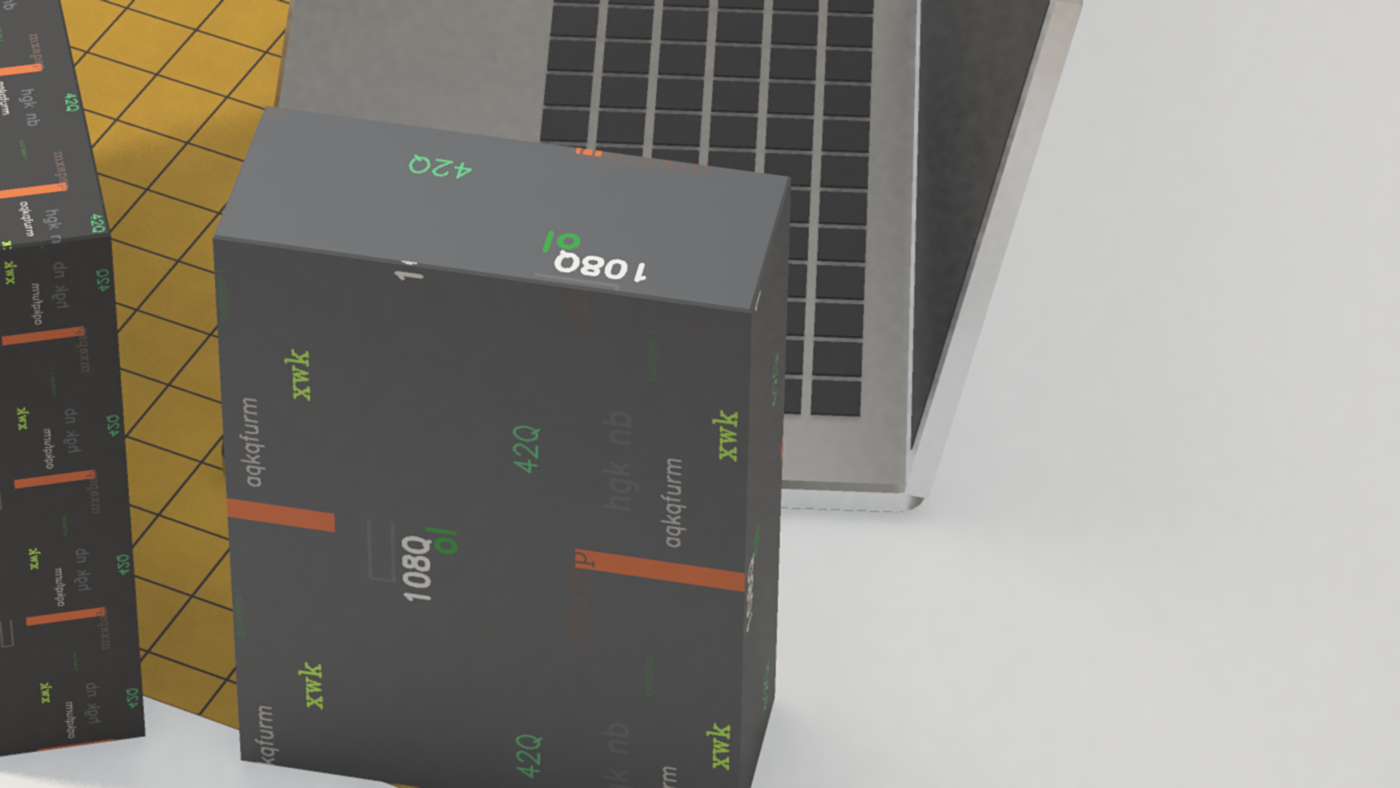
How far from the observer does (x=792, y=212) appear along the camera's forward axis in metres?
1.960

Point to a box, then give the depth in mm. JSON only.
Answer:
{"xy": [501, 457], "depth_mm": 1679}

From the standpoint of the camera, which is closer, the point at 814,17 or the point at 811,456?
the point at 811,456

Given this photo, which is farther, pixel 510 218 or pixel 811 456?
pixel 811 456

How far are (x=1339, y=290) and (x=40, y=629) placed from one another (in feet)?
1.535

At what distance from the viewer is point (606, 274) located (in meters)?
1.635

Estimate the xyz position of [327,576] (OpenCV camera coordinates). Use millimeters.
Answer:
(-109, 53, 1724)

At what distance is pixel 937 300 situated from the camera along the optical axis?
1861 millimetres

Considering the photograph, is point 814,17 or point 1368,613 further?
point 814,17

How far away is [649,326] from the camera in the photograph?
163.5 centimetres

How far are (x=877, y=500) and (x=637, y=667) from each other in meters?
0.166

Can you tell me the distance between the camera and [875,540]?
73.30 inches

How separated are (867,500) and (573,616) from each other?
0.177 meters

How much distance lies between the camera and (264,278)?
165.2 cm

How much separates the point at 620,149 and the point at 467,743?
29.5 centimetres

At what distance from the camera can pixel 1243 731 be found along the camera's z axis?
5.906ft

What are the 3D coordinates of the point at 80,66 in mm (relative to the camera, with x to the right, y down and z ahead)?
(-214, -113, 2034)

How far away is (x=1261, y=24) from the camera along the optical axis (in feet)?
6.764
